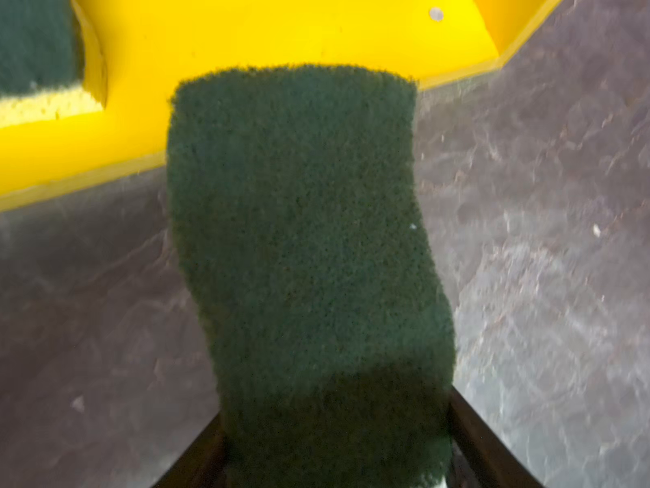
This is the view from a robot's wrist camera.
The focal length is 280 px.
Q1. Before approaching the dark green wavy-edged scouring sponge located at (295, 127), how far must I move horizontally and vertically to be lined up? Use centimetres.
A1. left: 1.3; up: 8.1

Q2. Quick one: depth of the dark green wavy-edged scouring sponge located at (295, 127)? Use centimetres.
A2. 7.1

